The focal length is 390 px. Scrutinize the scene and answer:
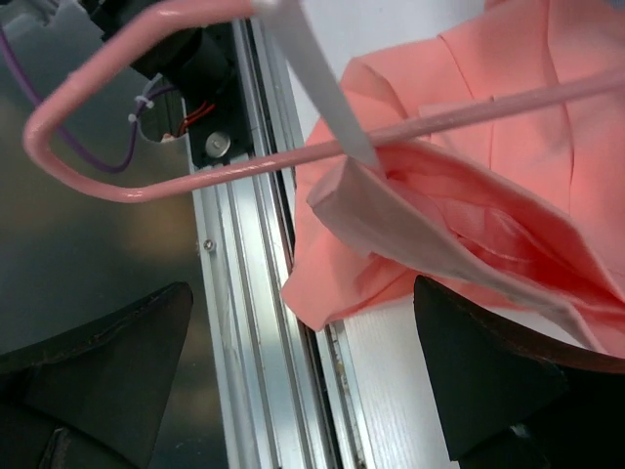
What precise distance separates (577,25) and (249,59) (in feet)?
1.000

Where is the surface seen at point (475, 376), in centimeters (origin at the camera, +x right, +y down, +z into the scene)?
(3.9, 3.4, 9.3)

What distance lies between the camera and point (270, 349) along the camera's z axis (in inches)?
13.09

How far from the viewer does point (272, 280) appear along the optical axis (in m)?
0.346

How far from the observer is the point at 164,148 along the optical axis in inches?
16.95

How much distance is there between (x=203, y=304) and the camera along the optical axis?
36.6 centimetres

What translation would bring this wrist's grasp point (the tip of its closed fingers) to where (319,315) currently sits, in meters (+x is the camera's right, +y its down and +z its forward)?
(0.009, 0.041, 0.152)

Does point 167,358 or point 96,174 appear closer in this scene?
point 167,358

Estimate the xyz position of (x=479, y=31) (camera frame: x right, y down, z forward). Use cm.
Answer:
(14.5, -18.1, 33.7)

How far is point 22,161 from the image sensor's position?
51.5cm

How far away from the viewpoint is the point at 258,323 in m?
0.342

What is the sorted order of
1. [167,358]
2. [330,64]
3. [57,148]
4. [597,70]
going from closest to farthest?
[167,358] < [597,70] < [330,64] < [57,148]

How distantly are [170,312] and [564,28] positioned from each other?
36.9cm

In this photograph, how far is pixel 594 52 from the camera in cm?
29.9

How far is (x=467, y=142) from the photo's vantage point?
0.310 m

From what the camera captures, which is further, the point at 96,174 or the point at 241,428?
the point at 96,174

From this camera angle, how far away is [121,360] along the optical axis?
96 millimetres

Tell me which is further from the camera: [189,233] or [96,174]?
[96,174]

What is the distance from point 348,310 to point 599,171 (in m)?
0.211

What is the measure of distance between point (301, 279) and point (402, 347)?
0.096 metres

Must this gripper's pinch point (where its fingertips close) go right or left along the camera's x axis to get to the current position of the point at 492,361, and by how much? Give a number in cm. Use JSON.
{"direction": "right", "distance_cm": 4.4}

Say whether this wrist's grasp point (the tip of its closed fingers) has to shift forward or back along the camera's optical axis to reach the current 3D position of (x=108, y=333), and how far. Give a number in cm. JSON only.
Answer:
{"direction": "back", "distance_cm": 5.7}

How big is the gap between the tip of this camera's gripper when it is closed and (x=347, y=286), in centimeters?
15.2

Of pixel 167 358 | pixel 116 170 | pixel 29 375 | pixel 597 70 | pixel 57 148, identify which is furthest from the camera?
pixel 57 148

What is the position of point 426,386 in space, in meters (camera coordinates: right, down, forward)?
(0.083, 0.110, 0.284)

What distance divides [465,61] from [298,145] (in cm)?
16.5

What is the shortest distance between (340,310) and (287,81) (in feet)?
0.791
